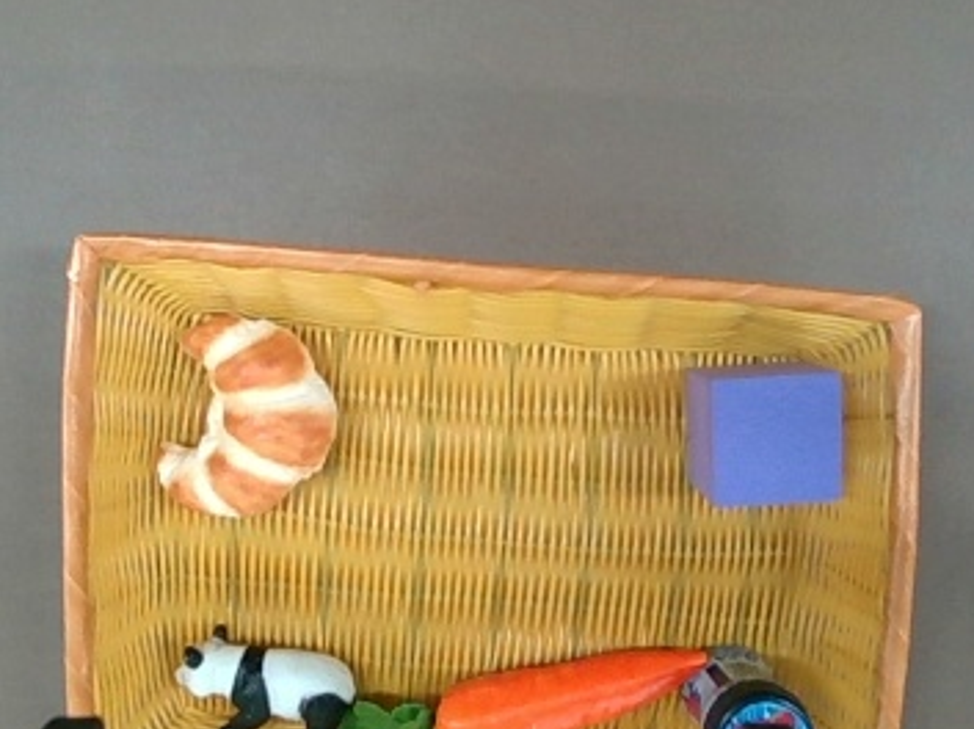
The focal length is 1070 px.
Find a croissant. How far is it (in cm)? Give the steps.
Position in the image: (269, 426)
Edge pixels: (232, 515), (271, 323)
Apparent size = √((271 - 232)² + (515 - 323)²) = 196 px
True size ≈ 9.5 cm
Depth = focal length × true size / apparent size = 1070 × 9.5 / 196 = 51.9 cm
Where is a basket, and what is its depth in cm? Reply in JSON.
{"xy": [500, 514], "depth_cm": 55.8}
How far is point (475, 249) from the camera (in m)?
0.552
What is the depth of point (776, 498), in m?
0.494
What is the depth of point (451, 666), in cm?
56.5
